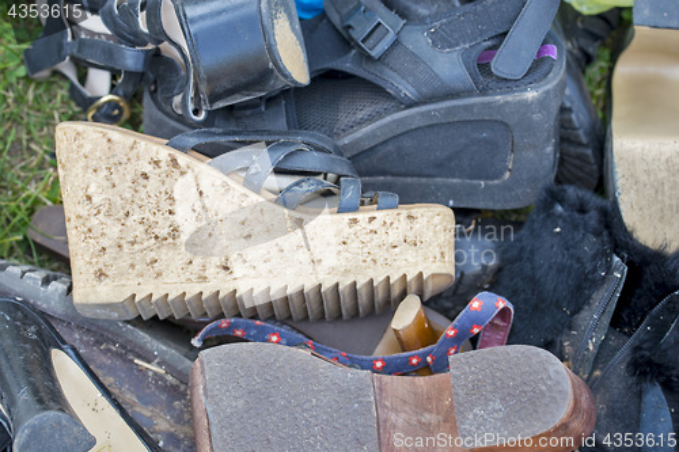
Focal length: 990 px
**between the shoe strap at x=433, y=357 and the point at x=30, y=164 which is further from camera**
When the shoe strap at x=433, y=357 and the point at x=30, y=164 are compared by camera distance, the farther is the point at x=30, y=164.

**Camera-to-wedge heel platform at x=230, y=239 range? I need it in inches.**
The depth of the wedge heel platform at x=230, y=239 is 22.7 inches.

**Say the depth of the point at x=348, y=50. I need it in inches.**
In this image, the depth of the point at x=348, y=50 is roughly 25.1 inches.

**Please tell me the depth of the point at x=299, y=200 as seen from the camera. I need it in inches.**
In this image, the depth of the point at x=299, y=200 is roughly 22.9 inches.

